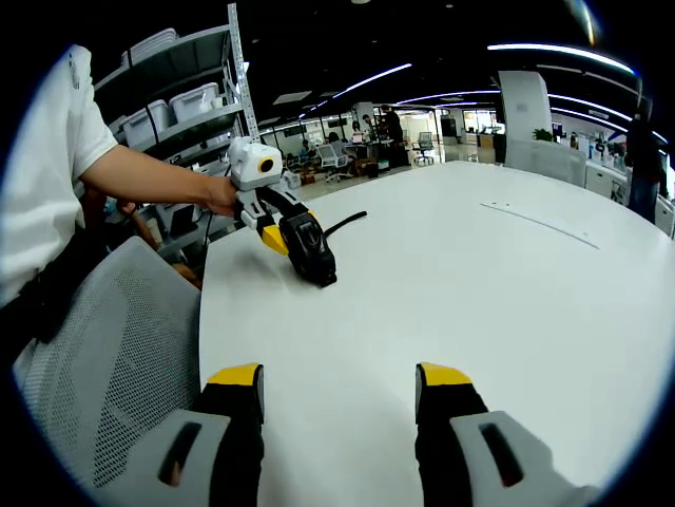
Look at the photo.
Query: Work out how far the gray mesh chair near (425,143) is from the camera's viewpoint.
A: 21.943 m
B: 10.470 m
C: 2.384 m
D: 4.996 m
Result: D
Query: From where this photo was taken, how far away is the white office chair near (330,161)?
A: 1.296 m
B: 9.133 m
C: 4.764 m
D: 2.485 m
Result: C
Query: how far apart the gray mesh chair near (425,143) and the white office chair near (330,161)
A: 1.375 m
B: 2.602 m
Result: B
